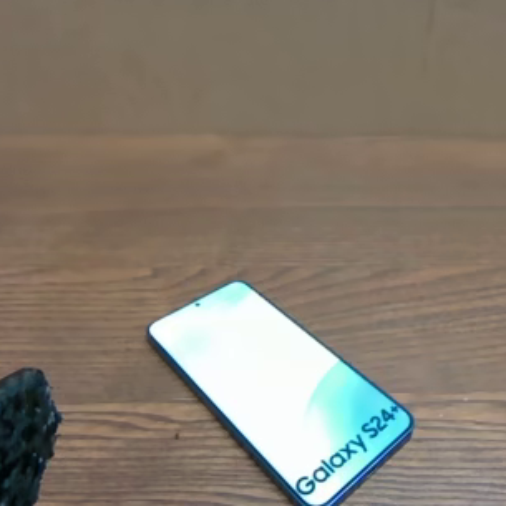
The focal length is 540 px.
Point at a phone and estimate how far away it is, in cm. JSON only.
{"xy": [311, 417], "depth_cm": 27.7}
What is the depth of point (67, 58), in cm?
55.4
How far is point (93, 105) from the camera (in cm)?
58.1
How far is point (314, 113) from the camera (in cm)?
60.1
